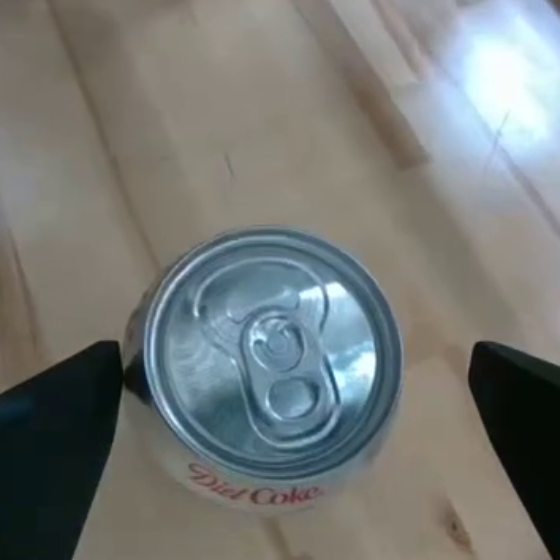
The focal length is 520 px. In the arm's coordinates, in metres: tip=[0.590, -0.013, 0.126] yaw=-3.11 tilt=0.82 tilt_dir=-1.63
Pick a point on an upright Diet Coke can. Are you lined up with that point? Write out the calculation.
Upright Diet Coke can: pixel (268, 375)
Going straight down, the gripper lands at: (310, 367)
Offset right in the picture ≈ -0.010 m
Offset up in the picture ≈ -0.003 m
Picture right, in the arm's axes = (cos(yaw), sin(yaw)) = (cos(-3.11), sin(-3.11)) = (-1.000, -0.032)
Picture up, in the arm's axes = (-sin(yaw), cos(yaw)) = (0.032, -1.000)
Move = offset right · picture right + offset up · picture up = -0.010 · (-1.000, -0.032) + (-0.003) · (0.032, -1.000) = (0.010, 0.003) m
New position = tip + move = (0.590, -0.013) + (0.010, 0.003) = (0.600, -0.010) m
Length of the move = √(0.010² + 0.003²) = 0.010 m
Lined up (within 0.02 m)? 0.010 < 0.02, so yes
